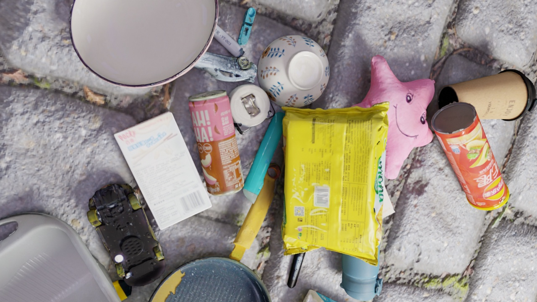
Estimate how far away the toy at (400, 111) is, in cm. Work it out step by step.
Edges: (385, 59), (385, 177)
Physical span across the view ≈ 19.4 cm
Span in pixels = 177 − 59 = 118 px
Focal length ≈ 380 px
Depth = focal length × physical span ÷ span in pixels = 380 × 19.4 ÷ 118 = 62.5 cm
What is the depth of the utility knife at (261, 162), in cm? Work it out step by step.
Edges: (284, 112), (247, 198)
Physical span across the view ≈ 14.7 cm
Span in pixels = √((284 − 247)² + (198 − 112)²) = 94 px
Depth = focal length × physical span ÷ span in pixels = 380 × 14.7 ÷ 94 = 59.4 cm
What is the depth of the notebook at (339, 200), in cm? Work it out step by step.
Edges: (340, 142), (340, 253)
Physical span across the view ≈ 18.9 cm
Span in pixels = 253 − 142 = 111 px
Depth = focal length × physical span ÷ span in pixels = 380 × 18.9 ÷ 111 = 64.7 cm
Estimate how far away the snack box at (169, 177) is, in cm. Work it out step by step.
Edges: (142, 122), (185, 219)
Physical span across the view ≈ 15.5 cm
Span in pixels = √((185 − 142)² + (219 − 122)²) = 106 px
Depth = focal length × physical span ÷ span in pixels = 380 × 15.5 ÷ 106 = 55.6 cm
